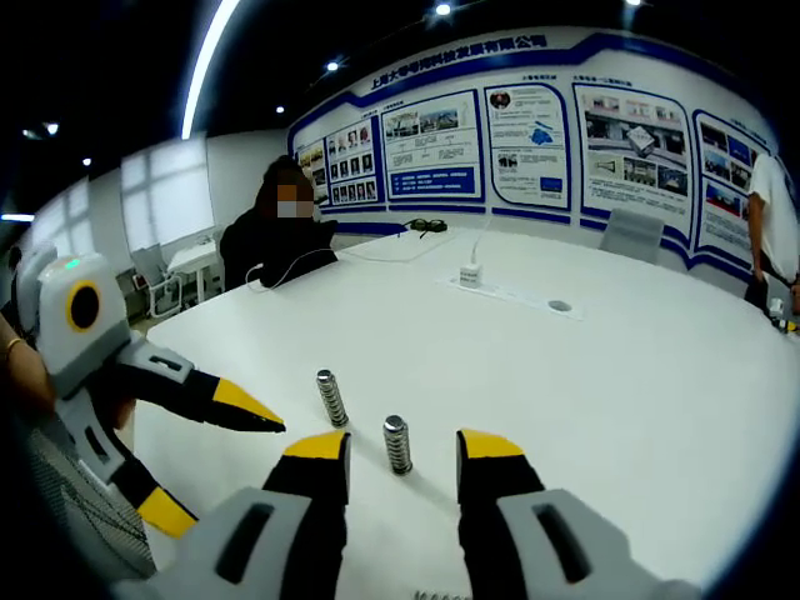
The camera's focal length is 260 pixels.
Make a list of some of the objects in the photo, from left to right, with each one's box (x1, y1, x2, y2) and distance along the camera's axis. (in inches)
white desk: [168, 240, 218, 302], 56.1 in
metal spring: [316, 370, 349, 428], 7.6 in
metal spring: [384, 415, 412, 475], 5.8 in
black eyeglasses: [404, 219, 448, 239], 41.0 in
white power adapter: [460, 262, 482, 289], 18.1 in

